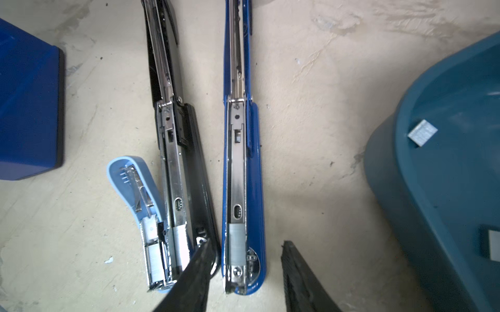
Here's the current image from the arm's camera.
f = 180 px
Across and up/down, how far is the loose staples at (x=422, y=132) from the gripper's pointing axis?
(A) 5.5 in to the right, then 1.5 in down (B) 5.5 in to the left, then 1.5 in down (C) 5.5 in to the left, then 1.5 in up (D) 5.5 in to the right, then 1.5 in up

(D) 5.5 in to the right, then 1.5 in up

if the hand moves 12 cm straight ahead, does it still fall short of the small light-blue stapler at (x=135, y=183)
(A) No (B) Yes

(A) No

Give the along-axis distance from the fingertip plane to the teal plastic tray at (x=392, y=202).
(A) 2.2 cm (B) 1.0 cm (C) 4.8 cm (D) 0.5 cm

(A) 2.2 cm

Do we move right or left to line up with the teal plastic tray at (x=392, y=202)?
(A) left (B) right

(B) right

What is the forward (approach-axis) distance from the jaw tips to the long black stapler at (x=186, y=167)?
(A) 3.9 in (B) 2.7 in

(B) 2.7 in

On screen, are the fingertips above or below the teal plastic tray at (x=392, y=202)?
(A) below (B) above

(A) below

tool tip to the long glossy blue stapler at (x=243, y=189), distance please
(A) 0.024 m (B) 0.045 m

(B) 0.045 m

